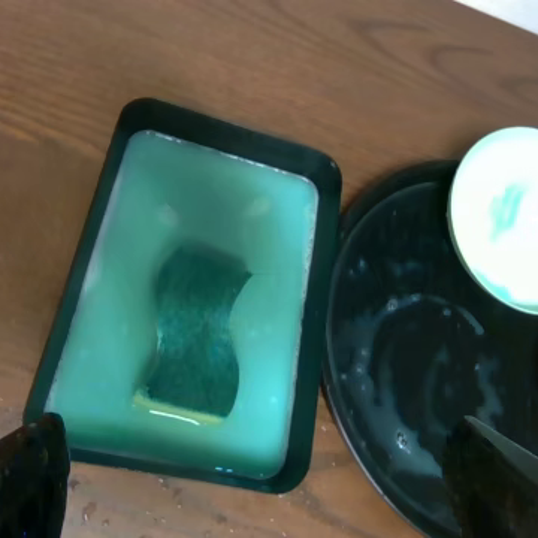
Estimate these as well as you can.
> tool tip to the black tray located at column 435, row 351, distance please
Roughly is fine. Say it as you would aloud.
thirty-six centimetres
